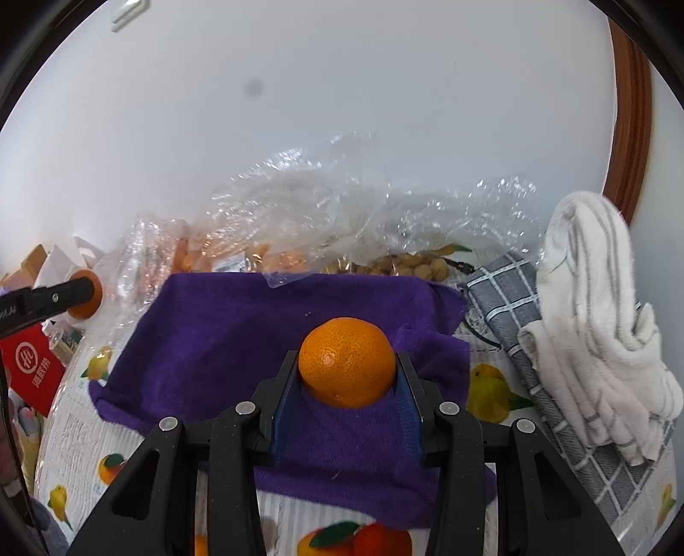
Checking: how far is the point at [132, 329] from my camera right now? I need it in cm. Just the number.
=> 29.0
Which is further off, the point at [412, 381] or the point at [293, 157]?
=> point at [293, 157]
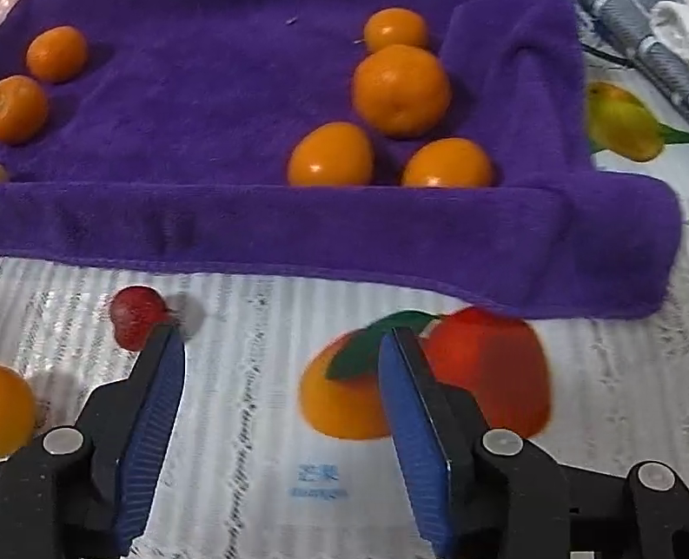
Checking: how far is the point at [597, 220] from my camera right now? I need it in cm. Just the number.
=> 16.7
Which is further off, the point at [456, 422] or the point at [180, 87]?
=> point at [180, 87]
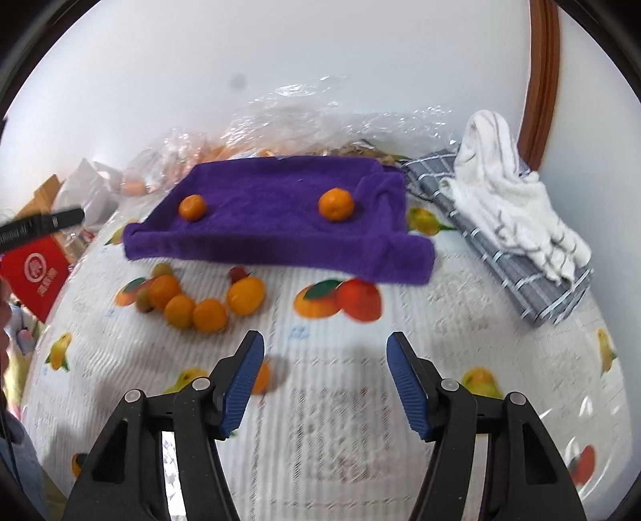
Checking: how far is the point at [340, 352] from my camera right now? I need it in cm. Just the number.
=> 19.9
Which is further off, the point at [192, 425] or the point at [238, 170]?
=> point at [238, 170]
